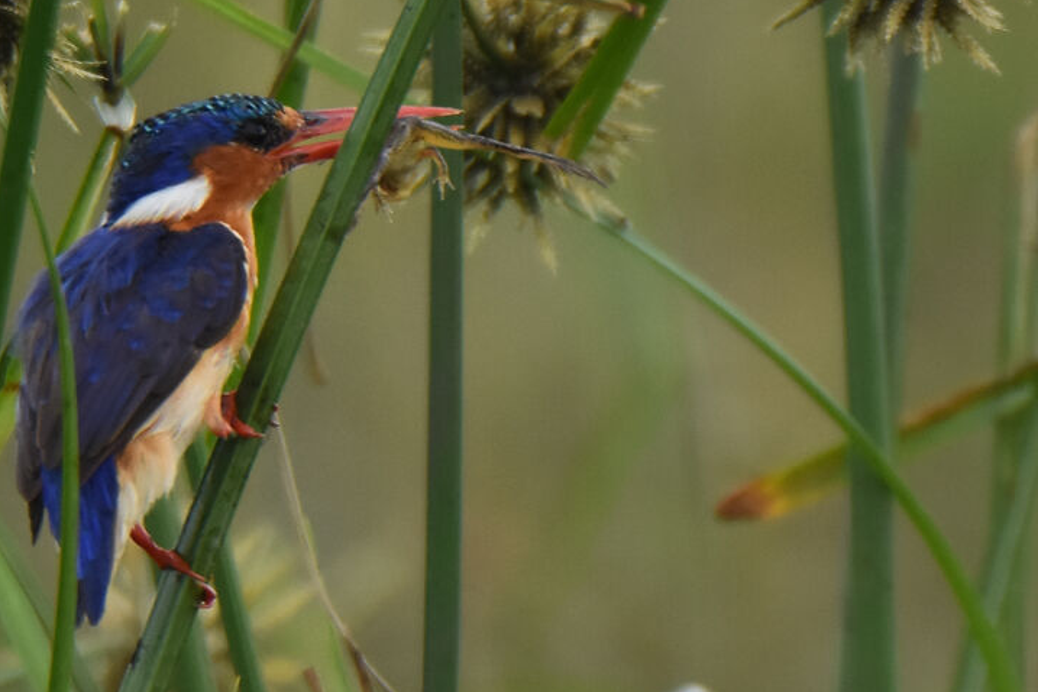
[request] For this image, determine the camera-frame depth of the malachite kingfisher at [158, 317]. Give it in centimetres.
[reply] 40.9
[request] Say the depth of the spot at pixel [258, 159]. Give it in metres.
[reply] 0.444
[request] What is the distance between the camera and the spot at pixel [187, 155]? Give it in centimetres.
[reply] 45.1
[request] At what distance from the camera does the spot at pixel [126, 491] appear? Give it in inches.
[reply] 15.1
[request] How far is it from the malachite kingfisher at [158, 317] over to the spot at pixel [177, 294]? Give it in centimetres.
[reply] 0.6
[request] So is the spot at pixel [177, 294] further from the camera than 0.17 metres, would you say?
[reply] yes
